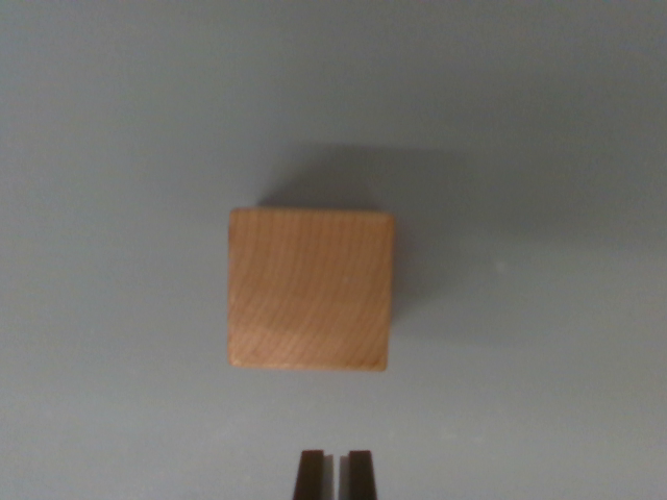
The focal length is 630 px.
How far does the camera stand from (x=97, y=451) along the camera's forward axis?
0.715ft

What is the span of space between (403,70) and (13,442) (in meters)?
0.181

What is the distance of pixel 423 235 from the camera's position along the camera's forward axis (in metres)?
0.211

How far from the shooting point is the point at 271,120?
0.683ft

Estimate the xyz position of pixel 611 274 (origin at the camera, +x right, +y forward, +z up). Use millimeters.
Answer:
(90, 211, -6)

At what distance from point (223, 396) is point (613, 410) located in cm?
13.1

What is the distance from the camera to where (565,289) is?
0.694 feet

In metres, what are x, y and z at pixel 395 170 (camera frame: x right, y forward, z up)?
(0.019, 0.209, 0.029)

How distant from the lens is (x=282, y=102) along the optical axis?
0.682 ft

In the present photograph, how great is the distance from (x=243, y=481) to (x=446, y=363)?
0.080 metres

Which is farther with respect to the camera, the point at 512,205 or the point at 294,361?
the point at 512,205

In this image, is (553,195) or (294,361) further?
(553,195)

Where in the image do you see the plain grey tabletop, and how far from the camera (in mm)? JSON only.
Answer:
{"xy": [114, 250], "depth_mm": 212}

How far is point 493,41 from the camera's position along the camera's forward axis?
20.5cm

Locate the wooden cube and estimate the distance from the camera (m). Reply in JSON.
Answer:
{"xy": [310, 289], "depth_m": 0.170}

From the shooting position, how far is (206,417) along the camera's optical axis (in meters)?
0.217

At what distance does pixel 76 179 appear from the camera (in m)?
0.211

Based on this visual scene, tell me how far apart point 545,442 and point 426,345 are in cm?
5.2

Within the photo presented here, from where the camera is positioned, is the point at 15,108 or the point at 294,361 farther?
the point at 15,108
